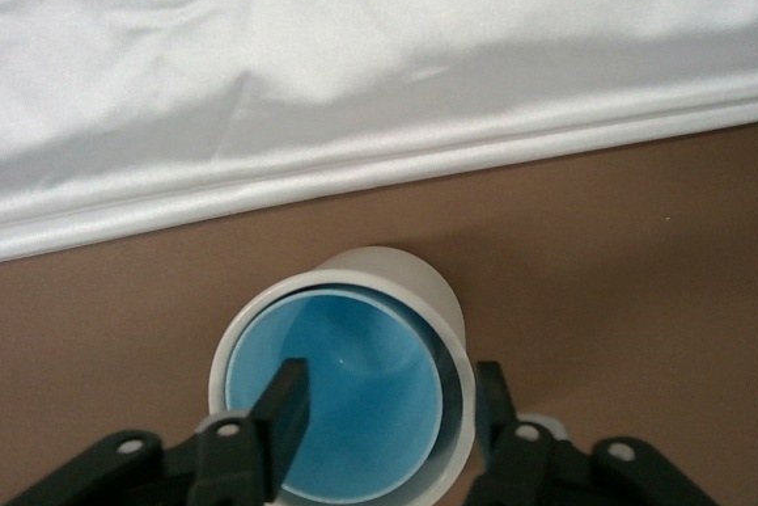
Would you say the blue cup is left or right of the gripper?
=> left
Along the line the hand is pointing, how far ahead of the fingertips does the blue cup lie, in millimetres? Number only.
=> 83
